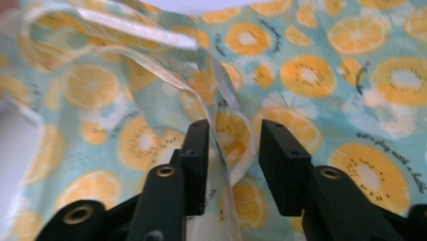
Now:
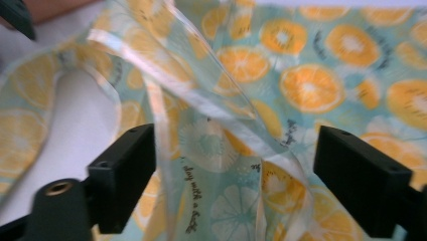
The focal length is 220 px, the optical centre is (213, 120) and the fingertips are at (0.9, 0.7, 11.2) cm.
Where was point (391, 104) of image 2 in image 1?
[283, 80]
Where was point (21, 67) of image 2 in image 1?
out of view
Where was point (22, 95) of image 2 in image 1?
out of view
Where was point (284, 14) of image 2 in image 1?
[189, 21]
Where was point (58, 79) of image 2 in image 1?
out of view
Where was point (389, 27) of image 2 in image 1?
[276, 16]
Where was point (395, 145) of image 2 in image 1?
[287, 114]
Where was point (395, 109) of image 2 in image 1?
[286, 84]
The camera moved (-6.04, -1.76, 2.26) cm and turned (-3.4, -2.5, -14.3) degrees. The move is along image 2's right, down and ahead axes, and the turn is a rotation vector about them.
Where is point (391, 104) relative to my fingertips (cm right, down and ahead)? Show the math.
Match in image 1: (283, 80)
Lens distortion: small
With the camera's turn undone = (283, 80) rotated by (3.4, 2.5, 14.3) degrees = (304, 86)
Disparity in x = 304 - 391 = -87 px
Pixels from centre = 304 - 213 = 91 px
Depth = (focal length * move right - pixels from centre * move ahead) / disparity = (220 * (-6.04) - 91 * 2.26) / (-87) = (-1328.8 - 205.66) / (-87) = -1534.46 / (-87) = 17.6 cm
Right of the camera ~ 14.4 cm
Down from the camera ~ -1.3 cm
Offset = (right, down, depth) - fingertips = (14.4, -1.3, 17.6) - (0.9, 0.7, 11.2) = (13.5, -2.0, 6.4) cm
Between the fingers? no
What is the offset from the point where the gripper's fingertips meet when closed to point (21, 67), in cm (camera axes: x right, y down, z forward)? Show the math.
Match in image 1: out of view, so can't triangulate
Depth ~ 17.9 cm
Right of the camera ~ -15.8 cm
Down from the camera ~ -4.3 cm
Offset = (right, down, depth) - fingertips = (-15.8, -4.3, 17.9) - (0.9, 0.7, 11.2) = (-16.7, -5.0, 6.7) cm
Between the fingers? no
